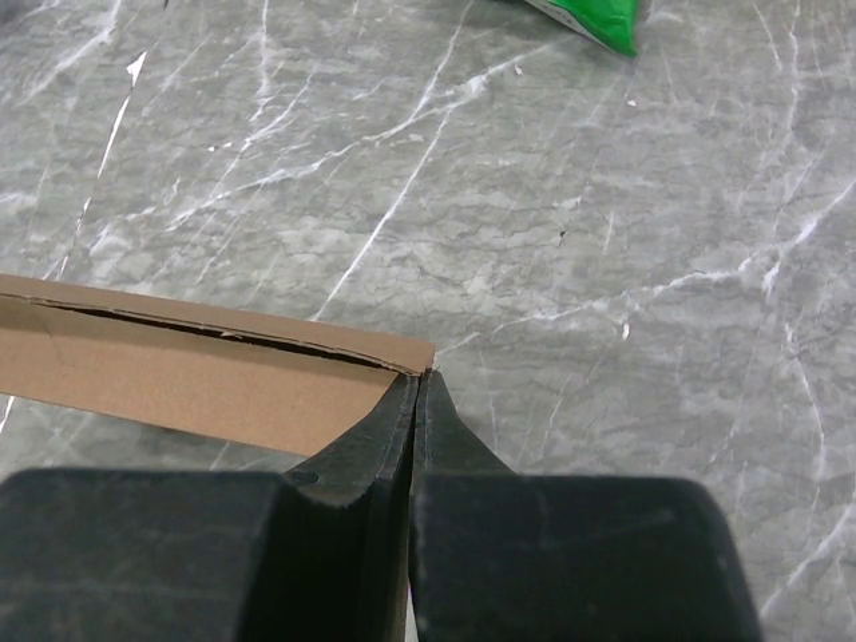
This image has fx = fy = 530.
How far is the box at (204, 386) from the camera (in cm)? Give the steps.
Real size ≈ 4.1 cm
Endpoints: (197, 434), (218, 307)
Size in the image = √((218 − 197)² + (434 − 307)²) = 129 px
Distance from the camera = focal length × real size / size in the image = 530 × 4.1 / 129 = 16.8 cm
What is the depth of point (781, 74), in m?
0.340
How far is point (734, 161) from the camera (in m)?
0.323
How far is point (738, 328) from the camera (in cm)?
29.3
